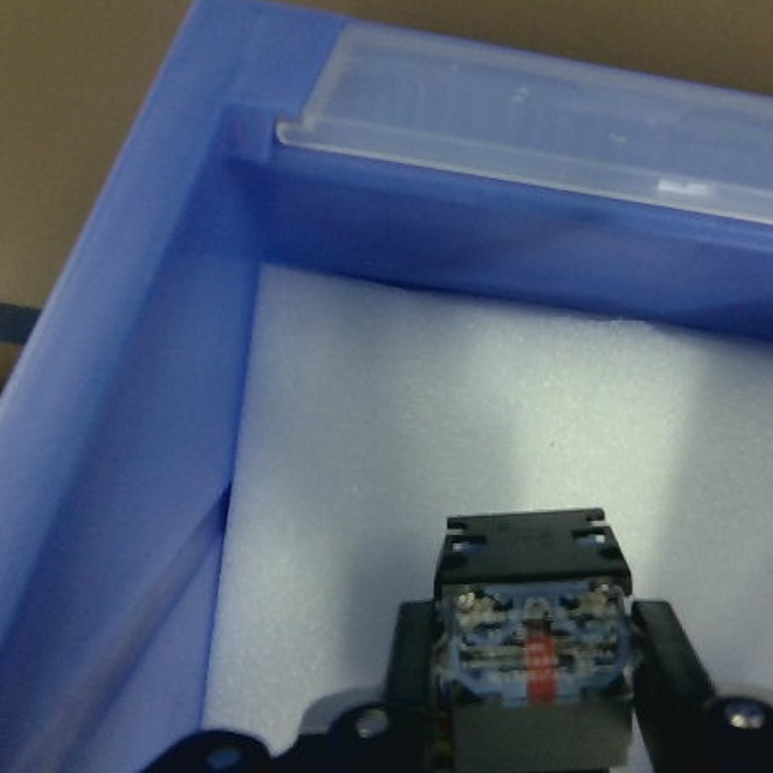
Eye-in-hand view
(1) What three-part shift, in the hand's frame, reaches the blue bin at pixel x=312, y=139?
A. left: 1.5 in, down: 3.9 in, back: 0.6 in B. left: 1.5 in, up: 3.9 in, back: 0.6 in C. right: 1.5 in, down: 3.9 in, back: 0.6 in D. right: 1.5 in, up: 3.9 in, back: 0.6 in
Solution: B. left: 1.5 in, up: 3.9 in, back: 0.6 in
